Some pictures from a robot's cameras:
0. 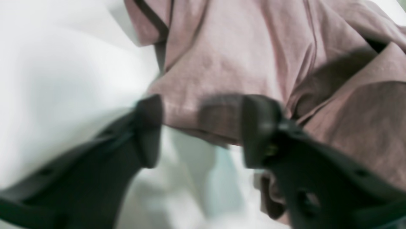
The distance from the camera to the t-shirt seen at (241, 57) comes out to 11.3 centimetres.
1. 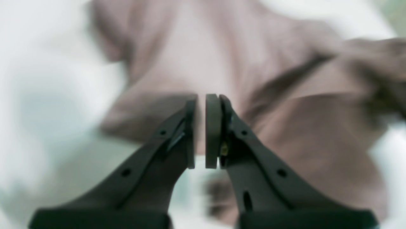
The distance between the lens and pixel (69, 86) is 13.9 centimetres.
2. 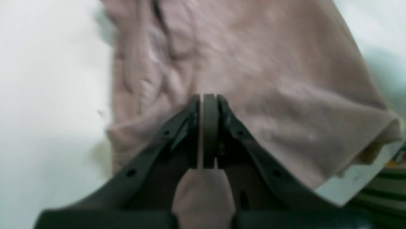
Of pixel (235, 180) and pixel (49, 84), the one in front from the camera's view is pixel (235, 180).
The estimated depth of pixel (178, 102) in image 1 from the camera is 12.9 centimetres.
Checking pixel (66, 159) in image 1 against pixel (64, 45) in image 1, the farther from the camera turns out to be pixel (64, 45) in image 1.
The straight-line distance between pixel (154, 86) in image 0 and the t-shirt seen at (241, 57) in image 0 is 6.4 centimetres.
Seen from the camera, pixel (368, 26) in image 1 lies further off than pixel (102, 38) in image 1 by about 24.3 centimetres.
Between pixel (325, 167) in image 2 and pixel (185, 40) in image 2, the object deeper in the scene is pixel (185, 40) in image 2.
